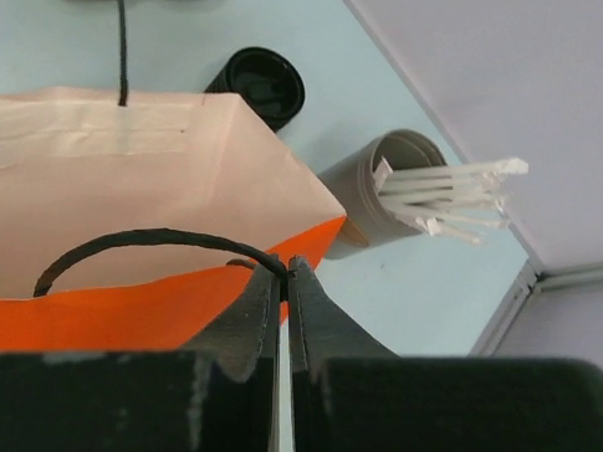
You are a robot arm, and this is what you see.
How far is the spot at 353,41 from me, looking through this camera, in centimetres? 69.7 centimetres, roughly.
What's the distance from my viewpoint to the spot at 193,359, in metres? 0.035 metres or so.
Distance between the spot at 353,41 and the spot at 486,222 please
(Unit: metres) 0.378 metres
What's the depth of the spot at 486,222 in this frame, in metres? 0.443 metres.
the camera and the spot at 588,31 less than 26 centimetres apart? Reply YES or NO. NO.
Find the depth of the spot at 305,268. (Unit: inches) Maybe 5.1 inches.
